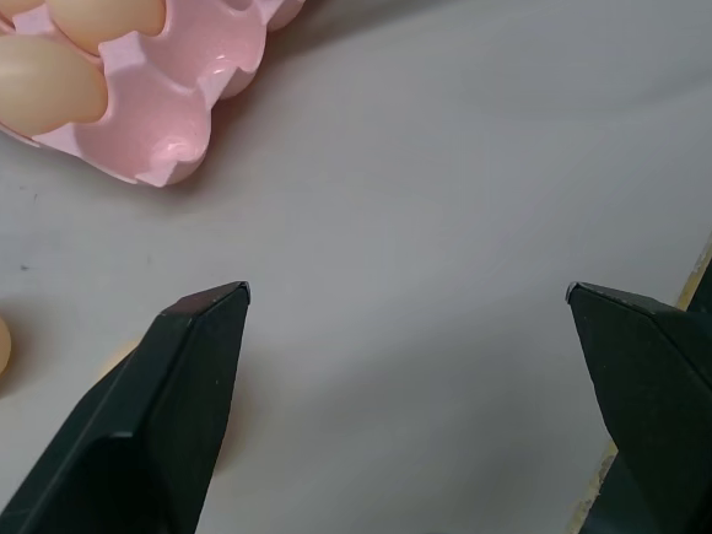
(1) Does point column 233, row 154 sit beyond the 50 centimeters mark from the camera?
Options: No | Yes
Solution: No
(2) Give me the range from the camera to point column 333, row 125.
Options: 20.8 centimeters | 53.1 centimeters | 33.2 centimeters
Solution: 20.8 centimeters
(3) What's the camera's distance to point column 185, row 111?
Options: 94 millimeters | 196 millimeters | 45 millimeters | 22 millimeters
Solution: 196 millimeters
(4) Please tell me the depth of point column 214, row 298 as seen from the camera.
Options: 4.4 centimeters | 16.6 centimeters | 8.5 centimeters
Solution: 8.5 centimeters
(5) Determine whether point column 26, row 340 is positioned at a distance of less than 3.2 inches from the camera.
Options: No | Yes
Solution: No
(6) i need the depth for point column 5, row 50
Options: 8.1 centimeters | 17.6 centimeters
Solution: 17.6 centimeters
